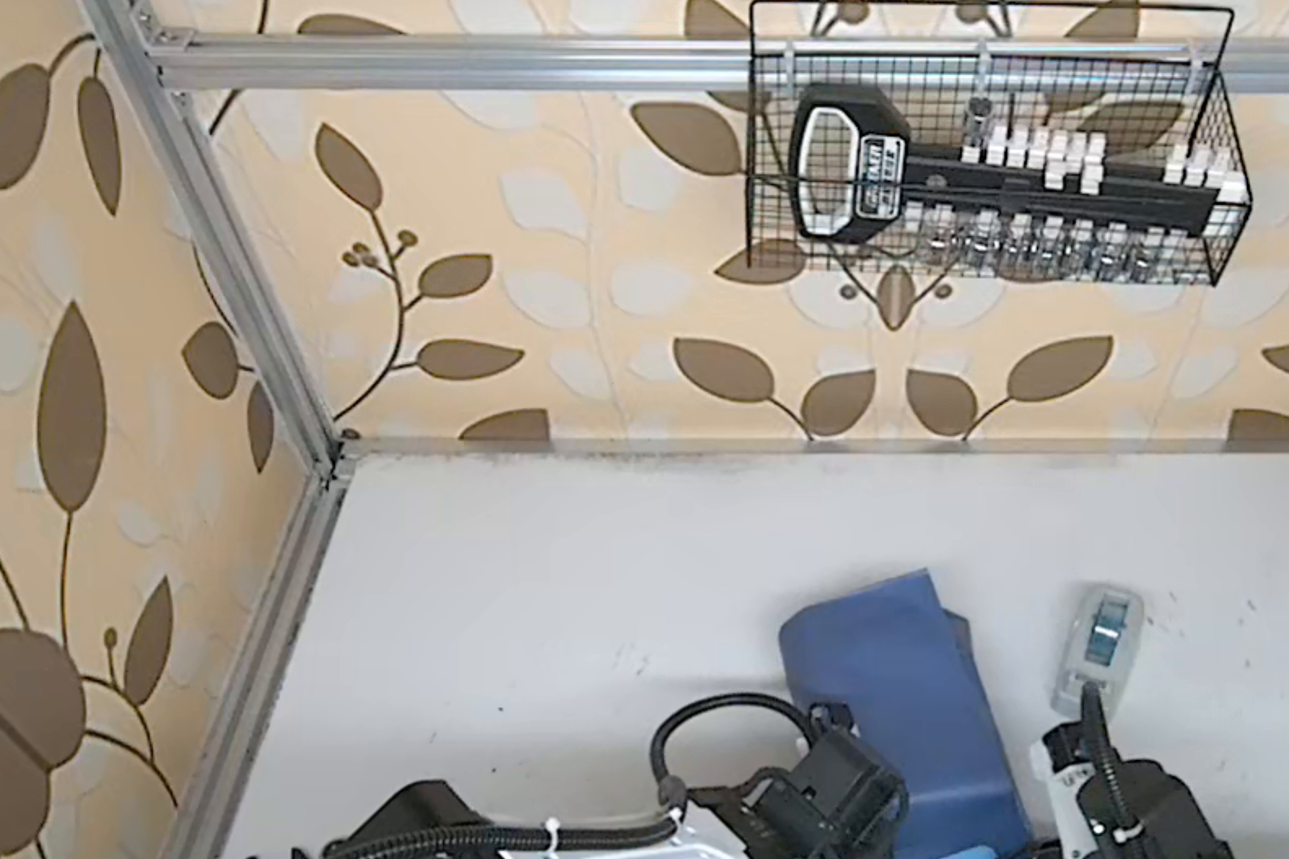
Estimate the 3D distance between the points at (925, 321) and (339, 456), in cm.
62.5
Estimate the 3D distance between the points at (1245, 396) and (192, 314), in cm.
99.5
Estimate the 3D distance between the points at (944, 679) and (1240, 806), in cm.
26.4
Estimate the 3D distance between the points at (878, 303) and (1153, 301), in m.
0.26
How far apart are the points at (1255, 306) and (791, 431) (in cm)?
46.9
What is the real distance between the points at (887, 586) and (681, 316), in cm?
34.6
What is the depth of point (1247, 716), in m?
1.03
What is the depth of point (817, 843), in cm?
71.7
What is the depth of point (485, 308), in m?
1.13
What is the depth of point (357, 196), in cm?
105.1
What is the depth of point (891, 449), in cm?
126.0
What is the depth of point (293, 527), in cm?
123.1
